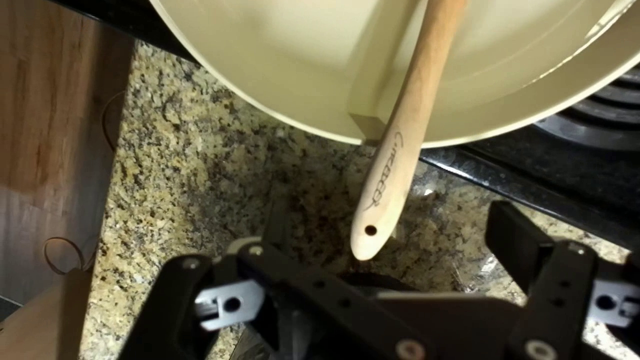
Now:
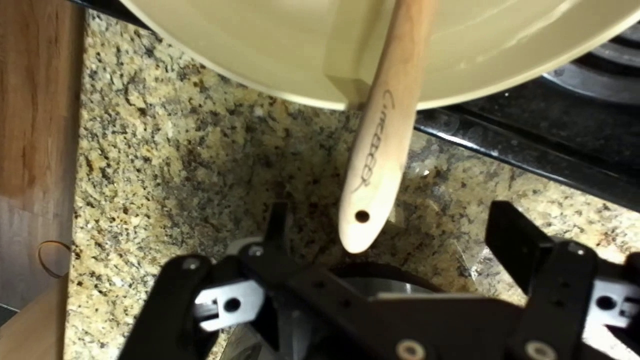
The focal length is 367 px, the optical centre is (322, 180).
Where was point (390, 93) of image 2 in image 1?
[400, 135]
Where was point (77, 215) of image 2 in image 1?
[107, 215]
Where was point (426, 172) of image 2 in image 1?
[426, 194]
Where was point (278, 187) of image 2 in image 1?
[292, 201]
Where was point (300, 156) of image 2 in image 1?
[314, 174]
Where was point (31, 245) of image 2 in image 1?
[37, 240]
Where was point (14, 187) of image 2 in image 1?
[27, 183]
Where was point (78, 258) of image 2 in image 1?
[104, 254]
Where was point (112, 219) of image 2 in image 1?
[139, 221]
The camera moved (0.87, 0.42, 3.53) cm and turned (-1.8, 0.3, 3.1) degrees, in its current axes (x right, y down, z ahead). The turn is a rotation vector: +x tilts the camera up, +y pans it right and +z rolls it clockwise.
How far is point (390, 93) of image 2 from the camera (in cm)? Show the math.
Same point in image 1: (400, 135)
Lens distortion: small
With the camera's turn undone = (400, 135) rotated by (1.8, -0.3, -3.1) degrees = (395, 119)
Disparity in y = 119 - 93 = 26 px
Pixels from centre = 119 - 180 = -61 px
Depth = (focal length · move down - pixels from centre · move ahead) / disparity = (367 · 0.42 - (-61) · 3.53) / 26 = (154.14 - (-215.33)) / 26 = 369.47 / 26 = 14.2 cm
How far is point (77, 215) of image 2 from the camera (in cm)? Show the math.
Same point in image 1: (107, 215)
Lens distortion: small
With the camera's turn undone = (107, 215) rotated by (1.8, -0.3, -3.1) degrees = (107, 215)
Disparity in x = 107 - 77 = 30 px
Pixels from centre = 107 - 322 = -215 px
Depth = (focal length · move right - pixels from centre · move ahead) / disparity = (367 · 0.87 - (-215) · 3.53) / 30 = (319.29 - (-758.95)) / 30 = 1078.24 / 30 = 35.9 cm
